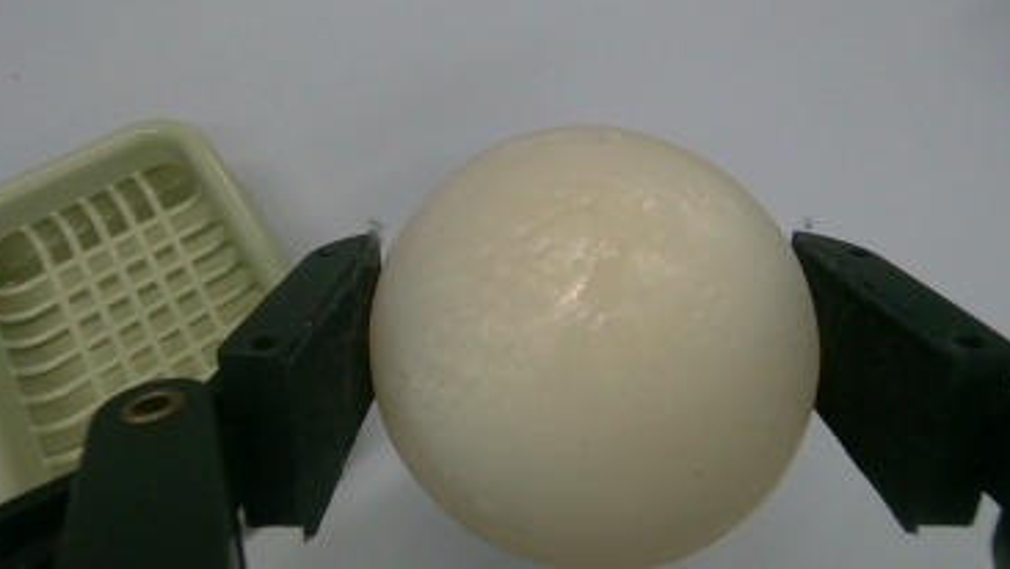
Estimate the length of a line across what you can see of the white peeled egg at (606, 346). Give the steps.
Physical size ~ 6.0 cm
Endpoints: (373, 346), (815, 346)
Size in the image = 815 - 373 = 442 px
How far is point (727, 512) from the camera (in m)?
0.07
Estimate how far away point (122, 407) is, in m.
0.06
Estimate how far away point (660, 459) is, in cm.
7.1
